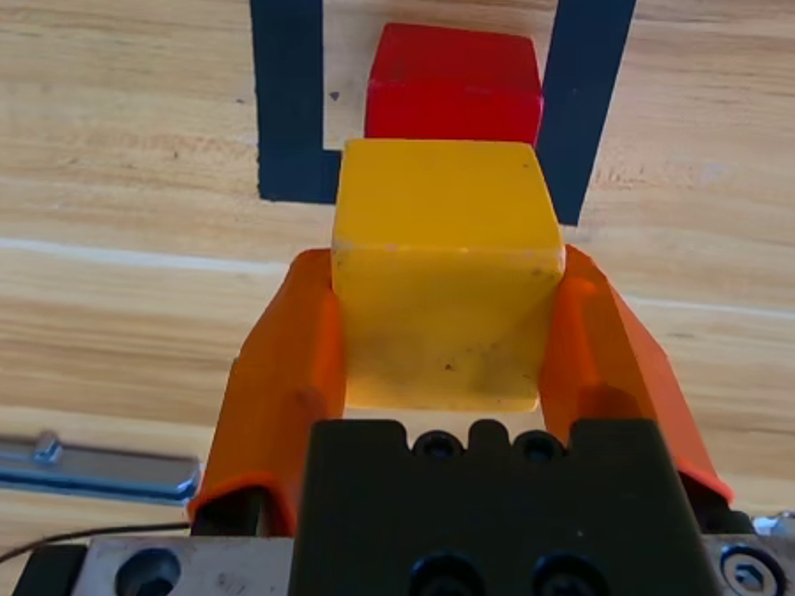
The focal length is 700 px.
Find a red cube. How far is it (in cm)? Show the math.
Pixel: (442, 82)
Edge pixels: (370, 79), (539, 87)
Size in the image = √((539 − 370)² + (87 − 79)²) = 169 px
True size ≈ 3.9 cm
Depth = focal length × true size ÷ size in the image = 700 × 3.9 ÷ 169 = 16.2 cm
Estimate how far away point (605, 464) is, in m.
0.08
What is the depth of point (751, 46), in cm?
18.4
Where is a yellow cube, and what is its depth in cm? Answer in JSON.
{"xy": [447, 241], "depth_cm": 12.4}
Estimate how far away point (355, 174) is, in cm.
13.8
